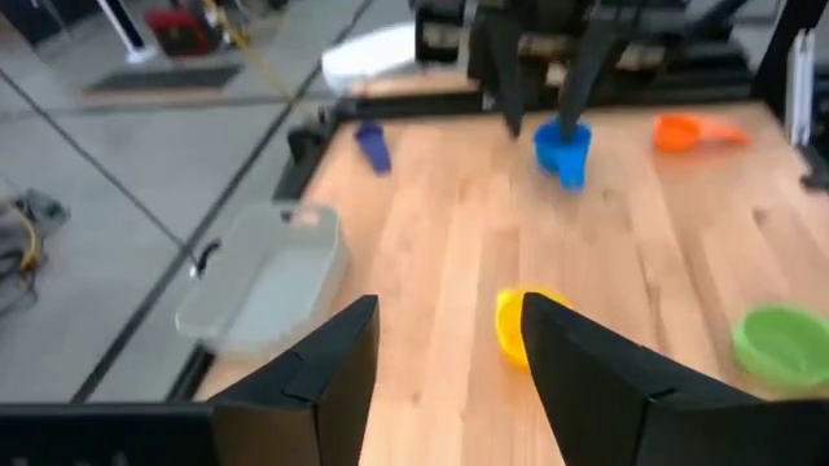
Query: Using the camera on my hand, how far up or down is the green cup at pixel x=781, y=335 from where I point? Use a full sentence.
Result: Seen from the wrist camera, the green cup at pixel x=781, y=335 sits off the gripper axis vertically, at 6.6 inches down.
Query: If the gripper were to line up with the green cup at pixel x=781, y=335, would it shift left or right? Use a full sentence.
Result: To grasp the green cup at pixel x=781, y=335, the jaws have to slide right.
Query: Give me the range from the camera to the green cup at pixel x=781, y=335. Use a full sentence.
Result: From the look of it, the green cup at pixel x=781, y=335 is 15.5 inches from the camera.
